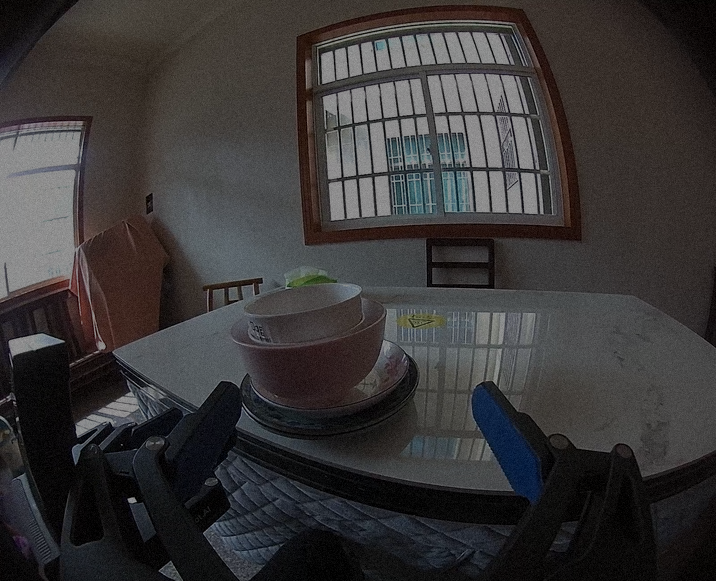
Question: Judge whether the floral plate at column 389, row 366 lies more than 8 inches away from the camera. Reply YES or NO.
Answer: YES

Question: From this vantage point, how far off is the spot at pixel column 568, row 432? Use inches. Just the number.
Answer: 6.9

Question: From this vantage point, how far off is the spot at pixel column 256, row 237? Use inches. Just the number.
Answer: 65.3

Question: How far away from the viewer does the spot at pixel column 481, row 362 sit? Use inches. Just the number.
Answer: 13.3

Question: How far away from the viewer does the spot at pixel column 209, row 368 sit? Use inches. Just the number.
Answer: 14.9

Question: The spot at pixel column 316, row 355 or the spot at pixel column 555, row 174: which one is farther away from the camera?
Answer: spot at pixel column 555, row 174

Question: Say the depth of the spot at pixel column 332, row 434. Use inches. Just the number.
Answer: 7.9

